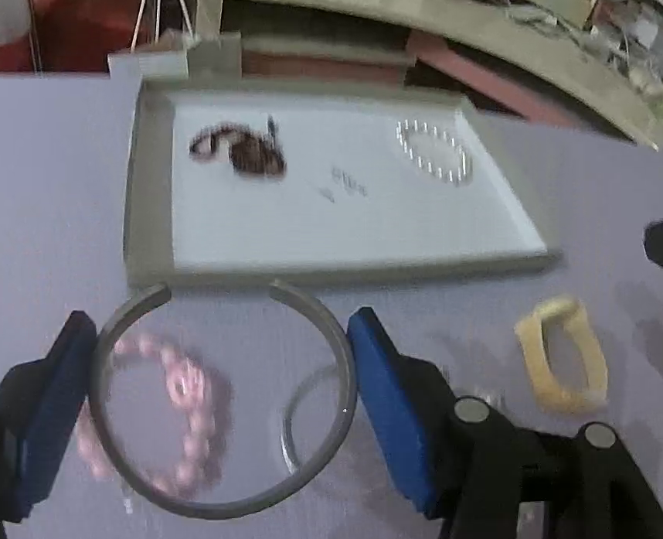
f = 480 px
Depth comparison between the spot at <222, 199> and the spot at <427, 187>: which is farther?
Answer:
spot at <427, 187>
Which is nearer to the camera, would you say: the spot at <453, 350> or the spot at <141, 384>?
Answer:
spot at <141, 384>
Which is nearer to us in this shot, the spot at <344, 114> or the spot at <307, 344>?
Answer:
spot at <307, 344>
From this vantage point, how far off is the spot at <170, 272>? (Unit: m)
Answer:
0.24
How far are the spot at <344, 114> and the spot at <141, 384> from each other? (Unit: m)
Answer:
0.28
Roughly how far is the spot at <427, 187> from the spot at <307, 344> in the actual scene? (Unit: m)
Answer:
0.17
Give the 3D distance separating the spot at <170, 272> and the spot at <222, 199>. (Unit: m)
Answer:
0.08
